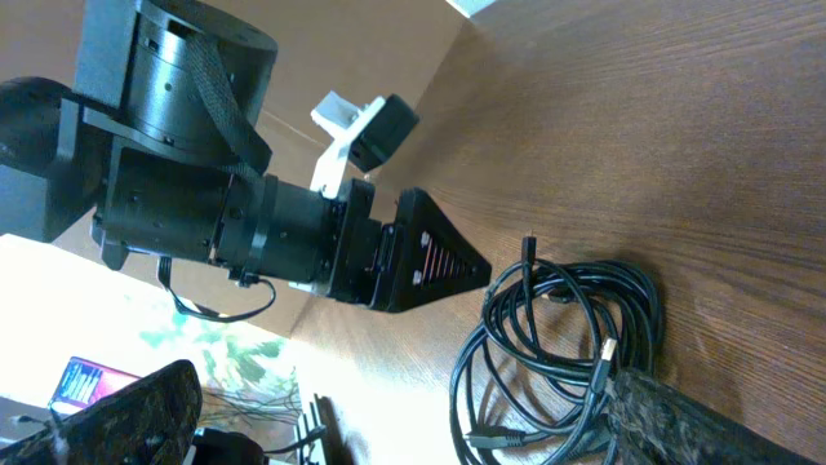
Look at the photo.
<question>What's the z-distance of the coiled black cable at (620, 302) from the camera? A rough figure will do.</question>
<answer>11 inches</answer>
